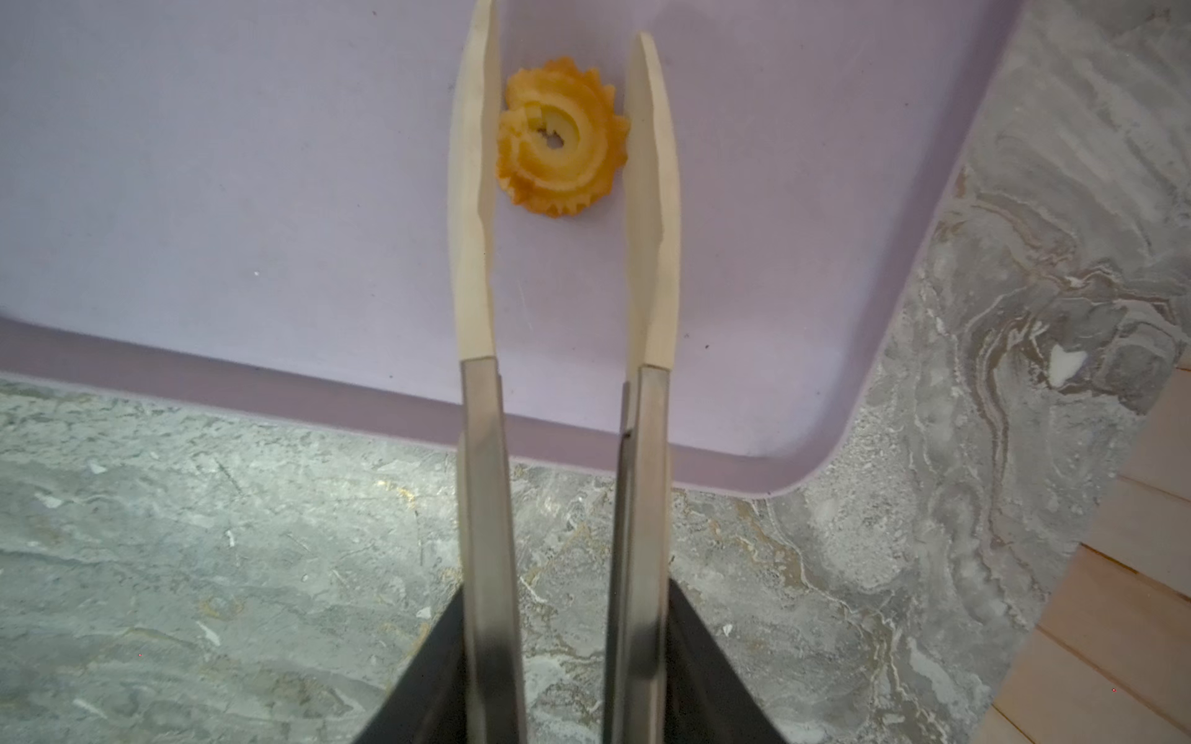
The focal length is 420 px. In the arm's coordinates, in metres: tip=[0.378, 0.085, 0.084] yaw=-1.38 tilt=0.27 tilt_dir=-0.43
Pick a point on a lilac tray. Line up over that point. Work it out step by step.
Lilac tray: pixel (225, 137)
Going straight down, the gripper lands at: (593, 607)
Error right in the picture ~ -0.094 m
Error up in the picture ~ 0.102 m
Picture right, in the arm's axes = (cos(yaw), sin(yaw)) = (cos(-1.38), sin(-1.38)) = (0.190, -0.982)
Picture up, in the arm's axes = (-sin(yaw), cos(yaw)) = (0.982, 0.190)
Move = error right * picture right + error up * picture up = -0.094 * (0.190, -0.982) + 0.102 * (0.982, 0.190) = (0.082, 0.112) m
Goal = tip + move = (0.378, 0.085) + (0.082, 0.112) = (0.460, 0.197) m
Length of the move = sqrt(0.082**2 + 0.112**2) = 0.139 m
Lined up before moving (within 0.02 m)? 0.139 >= 0.02, so no
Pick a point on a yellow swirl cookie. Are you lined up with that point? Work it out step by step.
Yellow swirl cookie: pixel (560, 137)
Going straight down, the gripper lands at: (593, 607)
Error right in the picture ~ 0.000 m
Error up in the picture ~ 0.104 m
Picture right, in the arm's axes = (cos(yaw), sin(yaw)) = (cos(-1.38), sin(-1.38)) = (0.190, -0.982)
Picture up, in the arm's axes = (-sin(yaw), cos(yaw)) = (0.982, 0.190)
Move = error right * picture right + error up * picture up = 0.000 * (0.190, -0.982) + 0.104 * (0.982, 0.190) = (0.102, 0.020) m
Goal = tip + move = (0.378, 0.085) + (0.102, 0.020) = (0.480, 0.105) m
Length of the move = sqrt(0.102**2 + 0.020**2) = 0.104 m
Lined up (within 0.02 m)? 0.104 >= 0.02, so no
